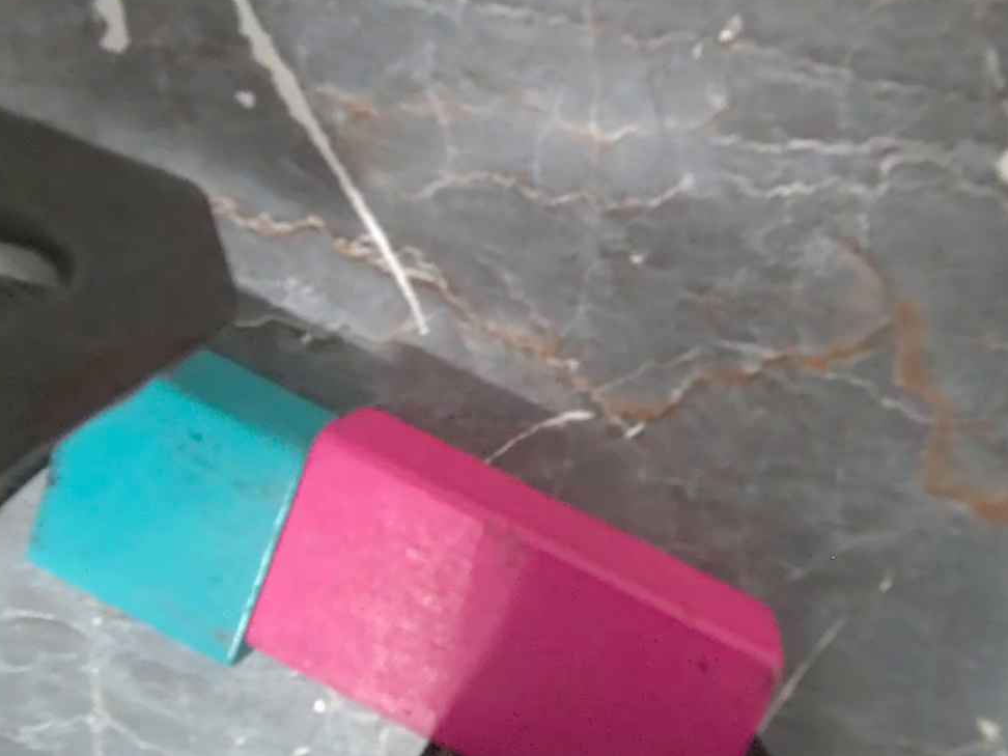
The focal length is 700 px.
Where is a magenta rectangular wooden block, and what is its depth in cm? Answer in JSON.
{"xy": [454, 600], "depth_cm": 8.0}
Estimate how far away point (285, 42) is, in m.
0.091
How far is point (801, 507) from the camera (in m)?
0.092
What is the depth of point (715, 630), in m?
0.078
